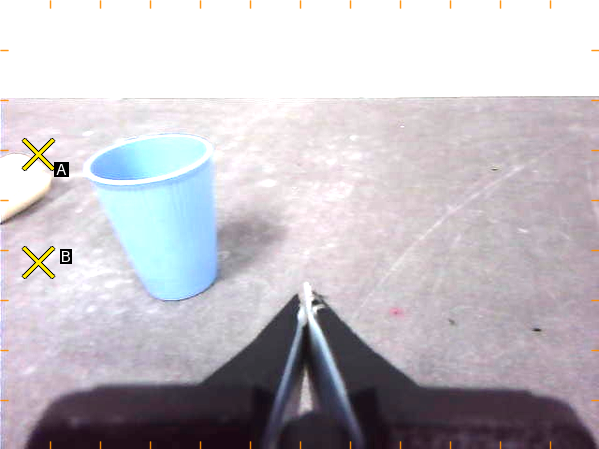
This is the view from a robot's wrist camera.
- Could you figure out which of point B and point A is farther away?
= point A
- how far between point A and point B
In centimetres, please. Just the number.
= 29.1
